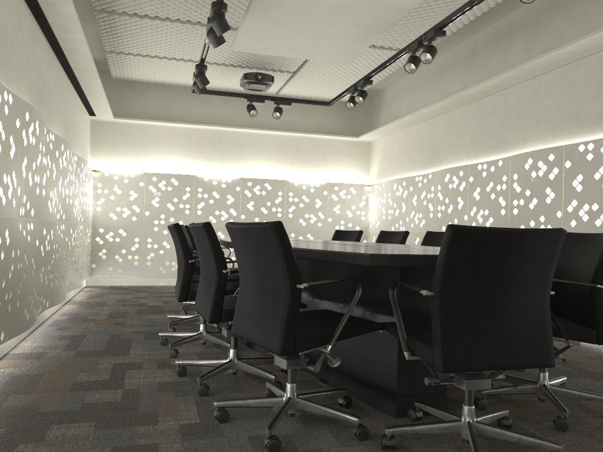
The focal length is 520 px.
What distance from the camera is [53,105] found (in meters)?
4.06

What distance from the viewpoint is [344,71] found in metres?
5.71

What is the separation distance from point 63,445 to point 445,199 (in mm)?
4375

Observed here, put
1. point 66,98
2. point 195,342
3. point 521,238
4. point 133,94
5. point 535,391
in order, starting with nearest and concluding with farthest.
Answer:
point 521,238 → point 535,391 → point 195,342 → point 66,98 → point 133,94

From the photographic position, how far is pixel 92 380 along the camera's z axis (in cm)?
244

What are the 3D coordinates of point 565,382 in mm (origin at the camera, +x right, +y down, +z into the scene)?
(1230, 728, 2433)

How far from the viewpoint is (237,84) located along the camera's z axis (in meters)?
6.31

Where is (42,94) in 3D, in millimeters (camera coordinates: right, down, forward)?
(-1805, -916, 3634)

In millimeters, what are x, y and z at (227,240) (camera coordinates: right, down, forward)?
(-478, 93, 3354)

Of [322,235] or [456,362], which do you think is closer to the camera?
[456,362]

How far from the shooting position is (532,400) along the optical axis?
7.60ft

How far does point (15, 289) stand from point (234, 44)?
2.34 metres

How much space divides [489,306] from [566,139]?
2.81m

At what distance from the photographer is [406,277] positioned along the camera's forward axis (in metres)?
2.06

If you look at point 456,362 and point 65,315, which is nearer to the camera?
point 456,362

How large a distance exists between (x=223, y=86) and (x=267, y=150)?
1032 millimetres

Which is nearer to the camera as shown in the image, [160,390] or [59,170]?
[160,390]

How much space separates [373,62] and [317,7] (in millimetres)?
2178

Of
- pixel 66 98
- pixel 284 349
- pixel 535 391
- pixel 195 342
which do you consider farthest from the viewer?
pixel 66 98

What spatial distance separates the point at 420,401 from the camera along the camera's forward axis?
200 cm

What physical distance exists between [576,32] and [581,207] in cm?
131

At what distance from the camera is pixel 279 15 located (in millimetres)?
3449

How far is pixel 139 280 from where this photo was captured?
6.54 meters
